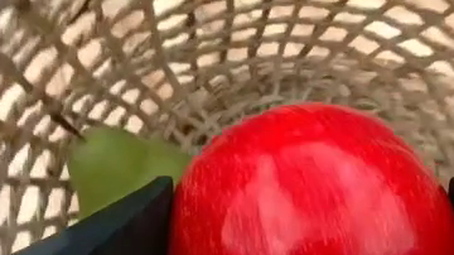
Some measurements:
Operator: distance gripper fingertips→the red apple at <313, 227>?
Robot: Approx. 0.030 m
